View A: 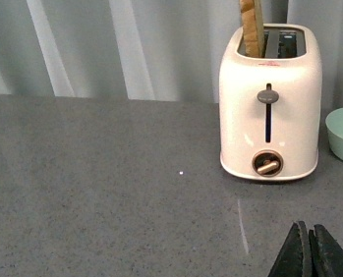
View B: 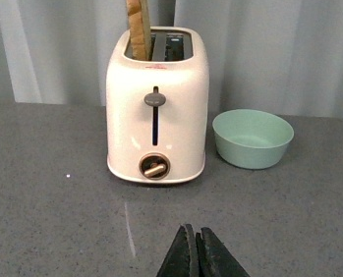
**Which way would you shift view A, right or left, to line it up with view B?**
left

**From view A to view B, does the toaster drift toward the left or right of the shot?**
left

